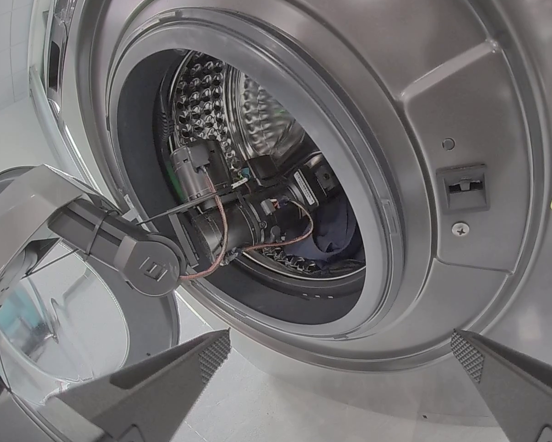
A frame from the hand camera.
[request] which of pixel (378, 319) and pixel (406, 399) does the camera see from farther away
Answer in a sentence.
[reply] My answer is pixel (406, 399).
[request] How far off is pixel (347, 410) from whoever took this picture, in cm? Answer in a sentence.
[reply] The depth is 40.4 centimeters.
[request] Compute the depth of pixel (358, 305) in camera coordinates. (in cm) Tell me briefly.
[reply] Estimated at 17.0 centimeters.
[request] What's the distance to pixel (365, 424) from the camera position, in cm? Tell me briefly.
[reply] 35.8 centimeters or so.
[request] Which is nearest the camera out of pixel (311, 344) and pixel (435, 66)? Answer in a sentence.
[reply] That would be pixel (435, 66).
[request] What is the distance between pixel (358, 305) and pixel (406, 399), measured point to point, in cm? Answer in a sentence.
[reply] That's roughly 22.9 centimeters.
